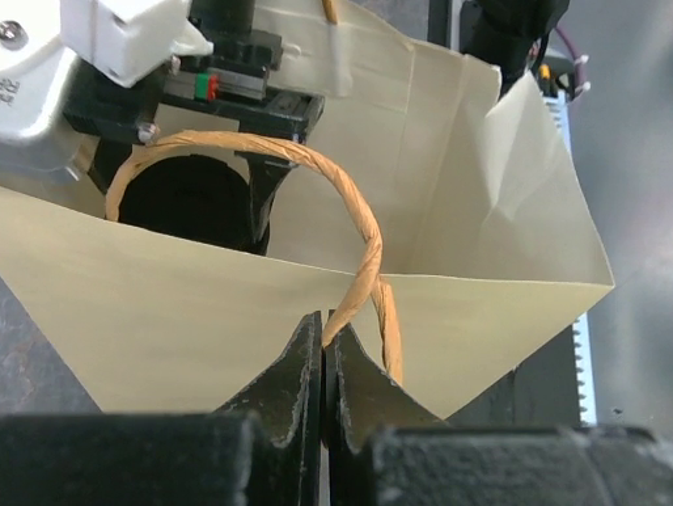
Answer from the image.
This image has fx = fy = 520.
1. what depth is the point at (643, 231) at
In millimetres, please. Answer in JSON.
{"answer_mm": 490}
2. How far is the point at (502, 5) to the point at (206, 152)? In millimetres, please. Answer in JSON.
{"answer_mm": 336}
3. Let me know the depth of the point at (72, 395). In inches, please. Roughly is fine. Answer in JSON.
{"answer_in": 15}
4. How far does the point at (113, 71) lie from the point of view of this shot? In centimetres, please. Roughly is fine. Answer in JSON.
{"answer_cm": 10}
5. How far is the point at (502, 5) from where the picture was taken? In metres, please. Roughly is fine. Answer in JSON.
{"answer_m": 0.47}
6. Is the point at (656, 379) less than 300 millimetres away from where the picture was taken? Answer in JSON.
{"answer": false}
